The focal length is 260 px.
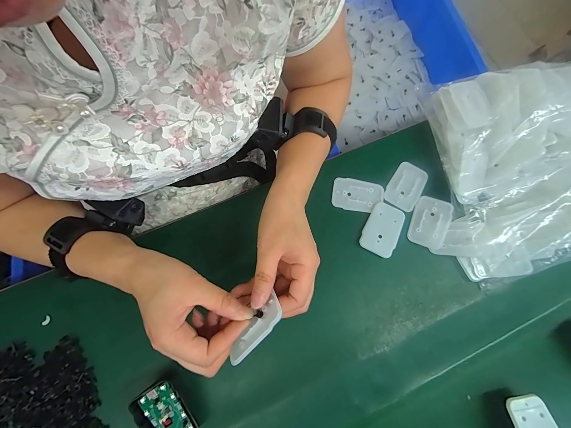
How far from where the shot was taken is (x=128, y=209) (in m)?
0.273

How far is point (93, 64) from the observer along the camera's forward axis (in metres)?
0.148

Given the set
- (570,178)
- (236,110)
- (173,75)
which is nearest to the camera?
(173,75)

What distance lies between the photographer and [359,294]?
0.319 meters

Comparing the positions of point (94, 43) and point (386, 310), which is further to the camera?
point (386, 310)

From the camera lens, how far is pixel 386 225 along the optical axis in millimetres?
336

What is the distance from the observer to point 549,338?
318 millimetres

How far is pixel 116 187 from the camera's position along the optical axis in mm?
227

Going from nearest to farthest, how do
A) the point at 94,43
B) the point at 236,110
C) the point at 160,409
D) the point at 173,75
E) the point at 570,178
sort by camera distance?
the point at 94,43 → the point at 173,75 → the point at 236,110 → the point at 160,409 → the point at 570,178

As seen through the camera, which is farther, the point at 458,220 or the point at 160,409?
the point at 458,220

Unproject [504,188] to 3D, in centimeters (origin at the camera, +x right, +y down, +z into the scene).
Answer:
(26.6, -3.1, 31.2)

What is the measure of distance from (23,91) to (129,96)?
0.180ft

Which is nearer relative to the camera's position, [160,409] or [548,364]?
[160,409]

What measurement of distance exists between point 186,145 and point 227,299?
0.460ft

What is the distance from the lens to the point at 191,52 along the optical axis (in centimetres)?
17.9

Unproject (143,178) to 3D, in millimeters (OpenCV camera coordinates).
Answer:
(-124, -31, 224)

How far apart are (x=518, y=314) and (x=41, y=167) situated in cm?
50.2

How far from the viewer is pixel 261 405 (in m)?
0.286

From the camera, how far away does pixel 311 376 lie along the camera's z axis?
0.976ft

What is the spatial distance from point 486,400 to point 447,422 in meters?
0.054

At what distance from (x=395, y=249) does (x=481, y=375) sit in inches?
6.87

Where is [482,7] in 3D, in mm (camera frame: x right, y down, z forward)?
(1019, -1068, 1326)

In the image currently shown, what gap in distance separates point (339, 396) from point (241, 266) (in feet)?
0.600
